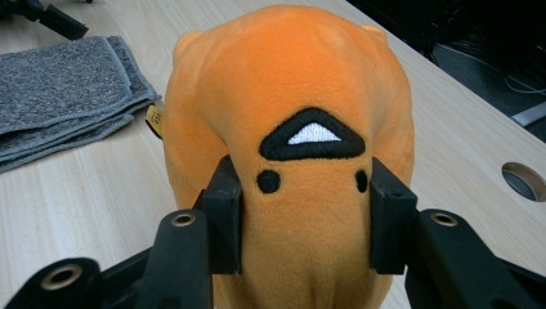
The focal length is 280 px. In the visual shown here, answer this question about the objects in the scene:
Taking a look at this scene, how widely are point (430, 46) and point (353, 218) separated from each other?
189.8 centimetres

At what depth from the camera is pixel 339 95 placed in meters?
0.07

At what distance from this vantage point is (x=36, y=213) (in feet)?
0.69

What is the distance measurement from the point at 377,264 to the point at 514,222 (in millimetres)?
281

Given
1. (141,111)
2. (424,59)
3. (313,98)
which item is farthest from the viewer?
(424,59)

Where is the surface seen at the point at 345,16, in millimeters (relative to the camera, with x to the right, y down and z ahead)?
(124, -234, 471)

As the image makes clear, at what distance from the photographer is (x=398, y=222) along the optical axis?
0.07 m

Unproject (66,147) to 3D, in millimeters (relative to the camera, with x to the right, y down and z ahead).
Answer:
(-182, -6, 245)

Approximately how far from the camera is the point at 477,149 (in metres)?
0.32

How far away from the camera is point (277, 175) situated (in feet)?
0.24

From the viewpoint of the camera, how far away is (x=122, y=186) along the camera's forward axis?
9.21 inches

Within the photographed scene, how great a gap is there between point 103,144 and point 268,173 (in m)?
0.24

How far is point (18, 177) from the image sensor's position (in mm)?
226

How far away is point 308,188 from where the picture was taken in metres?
0.07

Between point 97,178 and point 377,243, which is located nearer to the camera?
point 377,243

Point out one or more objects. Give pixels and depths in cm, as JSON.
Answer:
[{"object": "orange plush toy", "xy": [290, 97], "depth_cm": 7.4}]

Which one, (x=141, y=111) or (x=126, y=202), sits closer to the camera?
(x=126, y=202)
